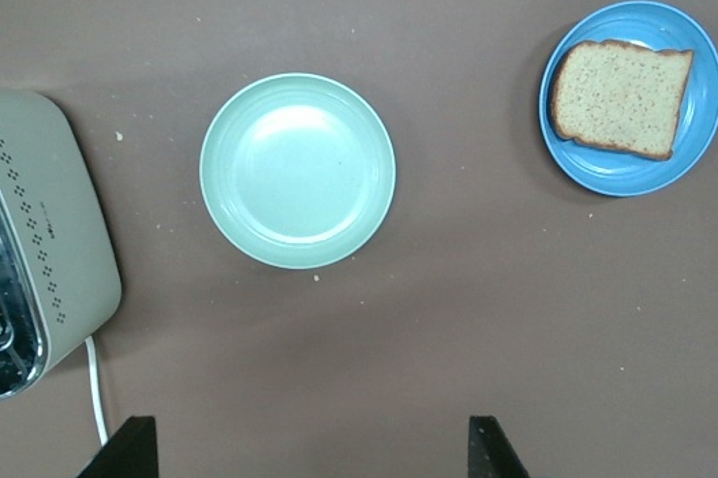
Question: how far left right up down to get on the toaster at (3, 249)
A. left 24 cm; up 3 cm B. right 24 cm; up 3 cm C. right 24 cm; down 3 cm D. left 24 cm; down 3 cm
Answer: A

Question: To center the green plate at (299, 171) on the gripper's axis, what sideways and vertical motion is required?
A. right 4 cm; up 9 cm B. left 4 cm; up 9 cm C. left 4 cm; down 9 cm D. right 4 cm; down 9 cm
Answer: B

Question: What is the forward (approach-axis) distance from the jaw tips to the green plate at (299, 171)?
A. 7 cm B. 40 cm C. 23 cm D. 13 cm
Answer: B

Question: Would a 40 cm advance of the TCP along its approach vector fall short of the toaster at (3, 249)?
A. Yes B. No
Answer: B

